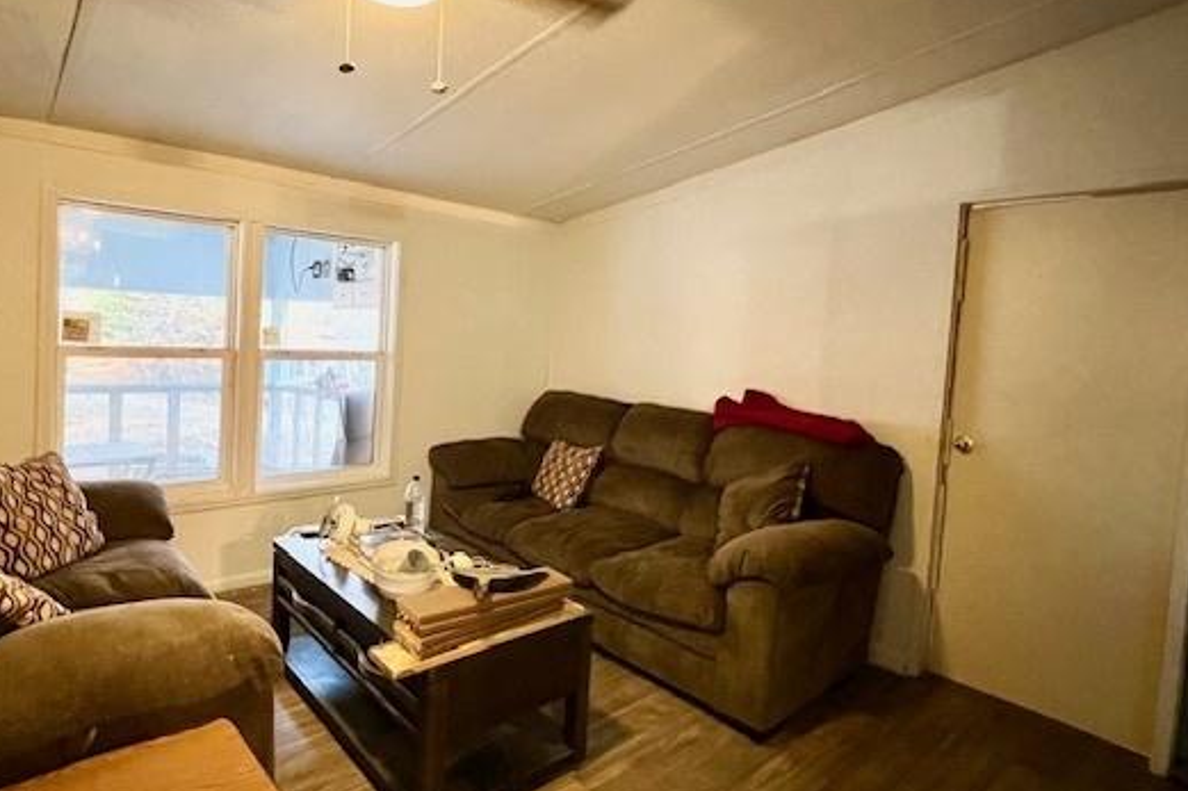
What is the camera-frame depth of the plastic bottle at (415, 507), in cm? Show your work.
Edges: (415, 474), (415, 532)
Actual size across the view ≈ 23.4 cm
Apparent size = 532 − 474 = 58 px
Focal length ≈ 650 px
Depth = focal length × actual size / apparent size = 650 × 23.4 / 58 = 262.2 cm
